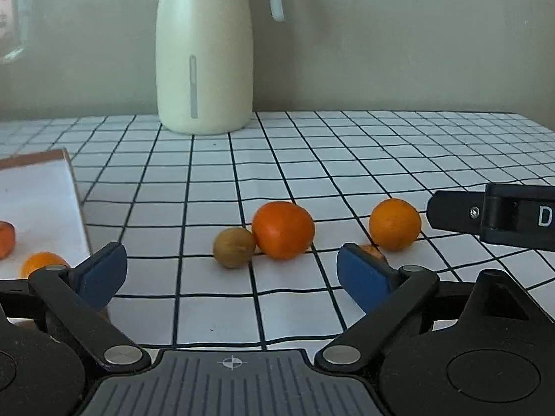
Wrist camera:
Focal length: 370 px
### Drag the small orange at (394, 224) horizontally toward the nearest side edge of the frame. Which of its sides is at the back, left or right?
Left.

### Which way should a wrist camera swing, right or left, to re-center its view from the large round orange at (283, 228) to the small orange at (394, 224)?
Right.

